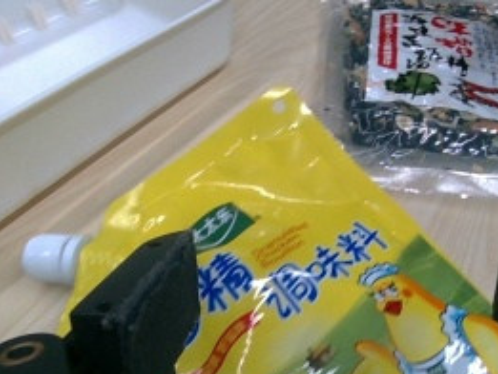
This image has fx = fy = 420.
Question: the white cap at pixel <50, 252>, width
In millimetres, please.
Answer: 20 mm

